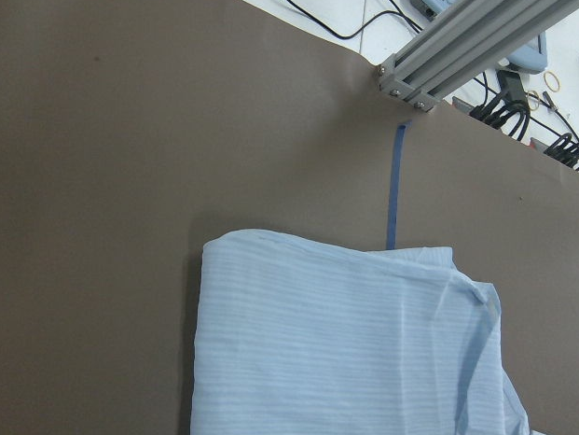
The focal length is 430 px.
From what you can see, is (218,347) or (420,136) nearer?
(218,347)

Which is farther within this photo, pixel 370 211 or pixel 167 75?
pixel 370 211

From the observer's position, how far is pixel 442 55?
386mm

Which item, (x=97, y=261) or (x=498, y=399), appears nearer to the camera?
(x=97, y=261)

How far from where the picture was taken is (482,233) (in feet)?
1.513

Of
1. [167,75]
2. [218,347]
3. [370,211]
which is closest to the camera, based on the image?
[218,347]

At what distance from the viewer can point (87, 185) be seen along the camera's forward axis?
0.964ft

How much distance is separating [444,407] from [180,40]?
38.4 centimetres

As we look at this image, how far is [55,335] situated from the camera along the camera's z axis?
0.856ft

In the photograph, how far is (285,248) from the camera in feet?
1.134

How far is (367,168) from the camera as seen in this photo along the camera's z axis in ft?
1.351

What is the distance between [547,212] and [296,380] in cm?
39.6

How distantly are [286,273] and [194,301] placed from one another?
0.249 ft

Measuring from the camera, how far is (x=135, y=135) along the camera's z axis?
319mm

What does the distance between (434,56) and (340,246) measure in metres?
0.192

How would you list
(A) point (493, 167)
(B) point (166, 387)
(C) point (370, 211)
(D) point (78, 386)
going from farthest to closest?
(A) point (493, 167) > (C) point (370, 211) > (B) point (166, 387) > (D) point (78, 386)

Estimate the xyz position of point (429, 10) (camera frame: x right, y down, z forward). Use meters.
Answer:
(0.220, -0.325, 0.682)

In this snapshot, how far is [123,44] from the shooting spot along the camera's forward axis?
334 millimetres

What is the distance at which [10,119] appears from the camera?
28.3cm

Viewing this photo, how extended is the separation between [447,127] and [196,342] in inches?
13.95

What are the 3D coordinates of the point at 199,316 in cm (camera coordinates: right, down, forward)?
(-6.3, 6.9, 30.2)

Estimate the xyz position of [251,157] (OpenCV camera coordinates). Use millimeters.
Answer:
(-31, -50, 358)

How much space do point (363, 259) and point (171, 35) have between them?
9.68 inches
